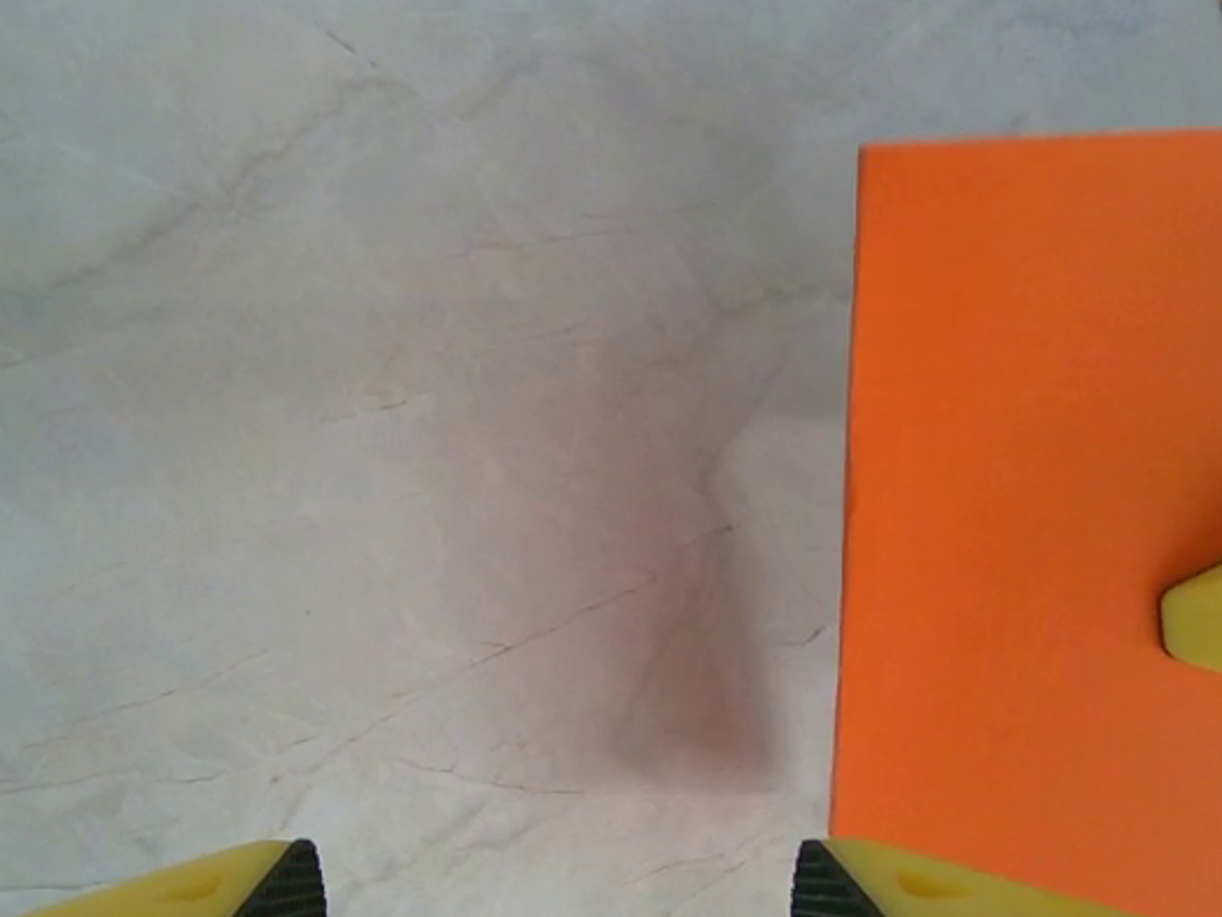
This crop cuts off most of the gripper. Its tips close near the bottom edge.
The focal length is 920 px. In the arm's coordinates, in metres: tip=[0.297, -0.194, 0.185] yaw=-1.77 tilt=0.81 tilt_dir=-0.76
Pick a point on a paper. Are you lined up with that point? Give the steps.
Paper: at (1064, 493)
Spot straight below the gripper: (234, 794)
Error right in the image ≈ 0.142 m
Error up in the image ≈ 0.065 m
Image right, in the arm's axes = (cos(yaw), sin(yaw)) = (cos(-1.77), sin(-1.77)) = (-0.198, -0.980)
Image up, in the arm's axes = (-sin(yaw), cos(yaw)) = (0.980, -0.198)
Move = error right * image right + error up * image up = 0.142 * (-0.198, -0.980) + 0.065 * (0.980, -0.198) = (0.036, -0.152) m
New position = tip + move = (0.297, -0.194) + (0.036, -0.152) = (0.333, -0.346) m
Distance to move = sqrt(0.036^2 + (-0.152)^2) = 0.156 m
Lined up (within 0.02 m)? 0.156 >= 0.02, so no
